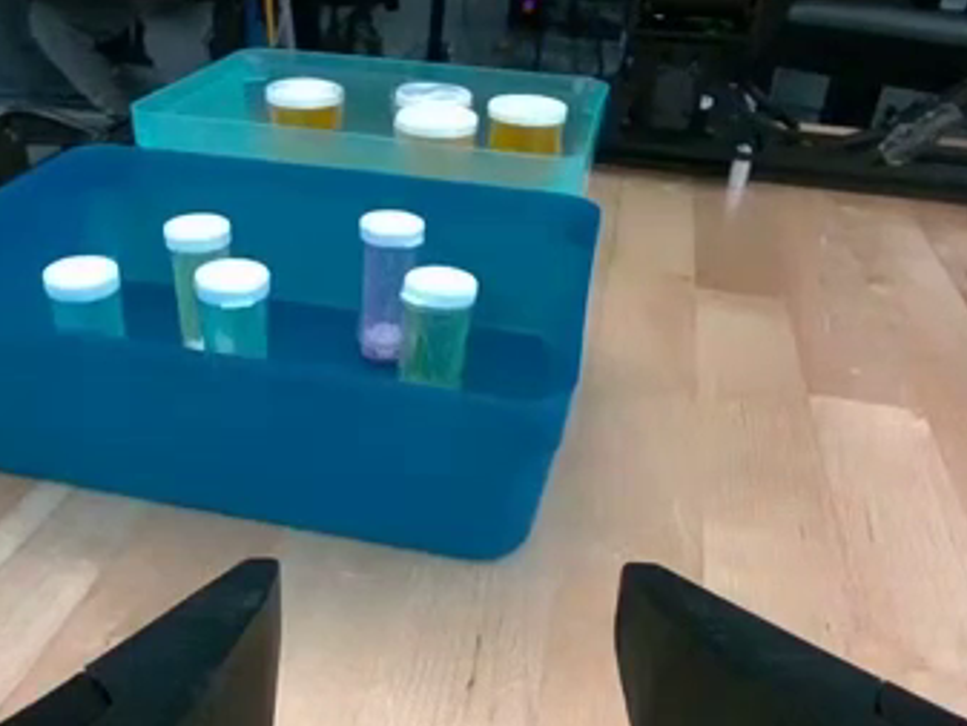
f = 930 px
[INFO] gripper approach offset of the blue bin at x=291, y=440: 18.6 cm
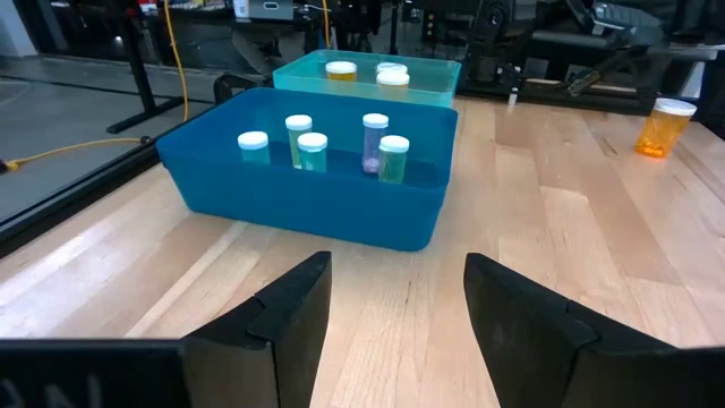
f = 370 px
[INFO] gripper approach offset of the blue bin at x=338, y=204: 18.6 cm
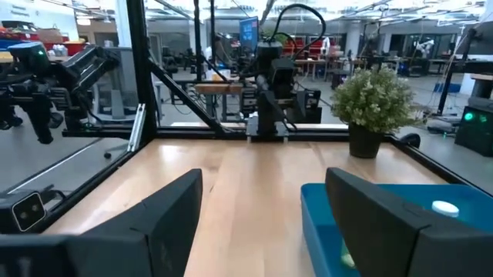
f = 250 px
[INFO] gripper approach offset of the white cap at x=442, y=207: 17.3 cm
